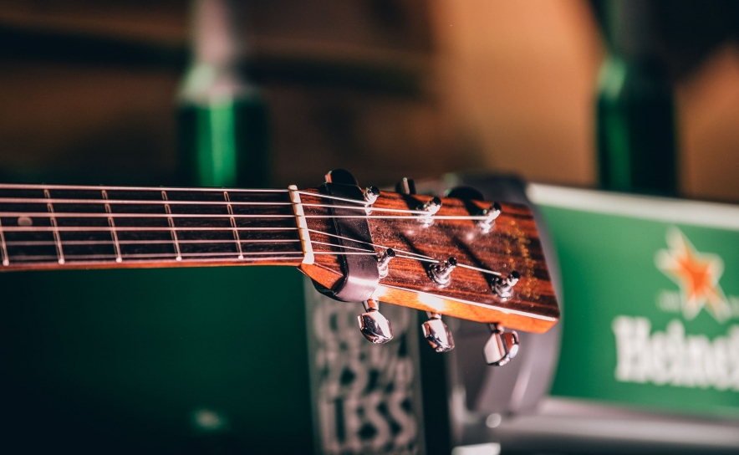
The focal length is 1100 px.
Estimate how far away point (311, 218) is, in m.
0.61
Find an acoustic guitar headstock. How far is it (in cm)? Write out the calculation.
Pixel: (429, 261)
Edge pixels: (298, 221), (554, 299)
Size in pixels = √((554 - 298)² + (299 - 221)²) = 268 px
Real size ≈ 15.5 cm
Depth = focal length · real size / size in pixels = 1100 · 15.5 / 268 = 63.6 cm
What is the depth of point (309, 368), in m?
0.76
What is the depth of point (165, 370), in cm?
73.7
